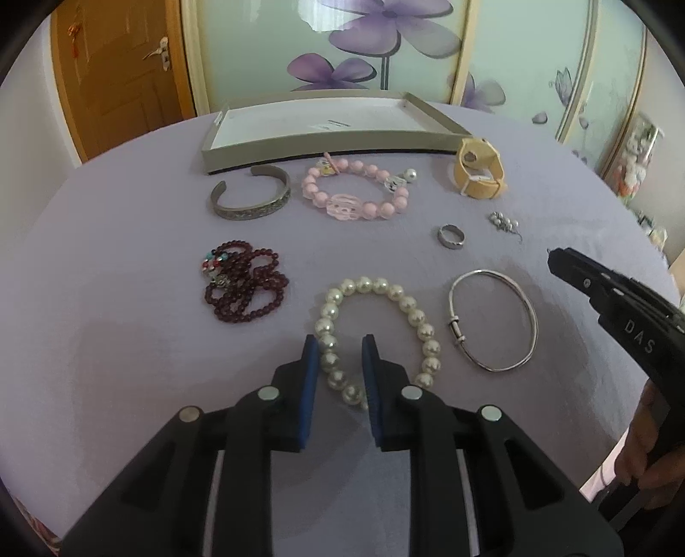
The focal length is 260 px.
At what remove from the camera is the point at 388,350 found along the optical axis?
0.131 metres

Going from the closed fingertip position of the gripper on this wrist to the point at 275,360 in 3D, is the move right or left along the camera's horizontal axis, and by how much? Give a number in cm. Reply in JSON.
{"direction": "left", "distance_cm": 3.3}

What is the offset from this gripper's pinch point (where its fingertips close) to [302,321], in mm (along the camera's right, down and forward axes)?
(-21, -12, 8)

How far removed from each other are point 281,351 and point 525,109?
1.348m

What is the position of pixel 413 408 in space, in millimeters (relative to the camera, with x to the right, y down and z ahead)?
(20, 37, 67)

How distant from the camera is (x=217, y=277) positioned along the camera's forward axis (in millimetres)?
148

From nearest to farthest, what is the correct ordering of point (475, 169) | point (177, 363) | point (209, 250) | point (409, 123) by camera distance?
point (177, 363), point (209, 250), point (475, 169), point (409, 123)

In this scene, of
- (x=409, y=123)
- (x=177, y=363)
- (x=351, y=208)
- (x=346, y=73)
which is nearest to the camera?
(x=177, y=363)

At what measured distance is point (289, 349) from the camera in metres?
0.129

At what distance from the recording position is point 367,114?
1.069ft

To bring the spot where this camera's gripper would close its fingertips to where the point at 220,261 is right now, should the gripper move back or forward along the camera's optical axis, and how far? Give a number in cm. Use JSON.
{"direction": "forward", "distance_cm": 2.3}

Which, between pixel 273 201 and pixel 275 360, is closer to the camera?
pixel 275 360

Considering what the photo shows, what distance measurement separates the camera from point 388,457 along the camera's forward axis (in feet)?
0.324

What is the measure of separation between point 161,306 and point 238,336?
2.43 inches

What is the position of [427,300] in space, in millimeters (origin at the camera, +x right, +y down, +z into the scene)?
(51, 13, 149)

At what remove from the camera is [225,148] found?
20.5cm

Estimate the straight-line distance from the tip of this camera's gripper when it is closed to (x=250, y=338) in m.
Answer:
0.048

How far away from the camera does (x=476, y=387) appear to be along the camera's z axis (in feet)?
0.388

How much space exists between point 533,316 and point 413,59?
838mm

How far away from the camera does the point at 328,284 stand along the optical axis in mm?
153

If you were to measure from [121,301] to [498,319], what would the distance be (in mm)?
256

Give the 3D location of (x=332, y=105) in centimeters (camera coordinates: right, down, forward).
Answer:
(-1.3, -26.5, 33.8)

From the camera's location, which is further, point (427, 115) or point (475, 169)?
point (427, 115)

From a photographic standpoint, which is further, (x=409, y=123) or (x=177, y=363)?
(x=409, y=123)

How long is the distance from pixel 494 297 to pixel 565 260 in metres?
0.059

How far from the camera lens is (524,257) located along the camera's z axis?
0.176 m

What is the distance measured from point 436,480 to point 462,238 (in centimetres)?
17.2
